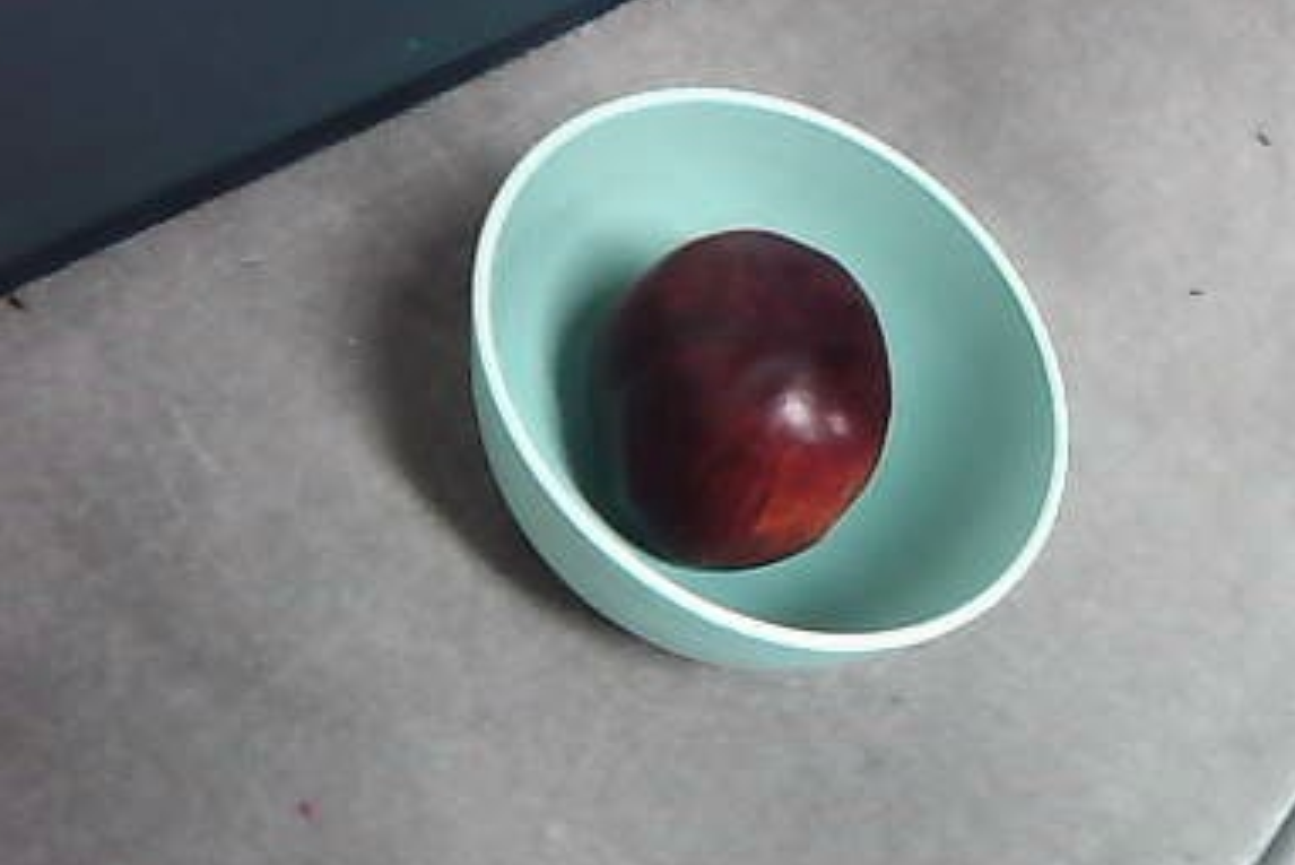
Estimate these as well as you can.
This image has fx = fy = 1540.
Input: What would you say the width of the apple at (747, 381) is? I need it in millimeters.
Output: about 56mm
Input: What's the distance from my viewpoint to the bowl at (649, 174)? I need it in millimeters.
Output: about 316mm
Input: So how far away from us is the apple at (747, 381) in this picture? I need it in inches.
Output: about 11.0in
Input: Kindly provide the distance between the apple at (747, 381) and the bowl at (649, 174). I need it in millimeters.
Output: about 65mm
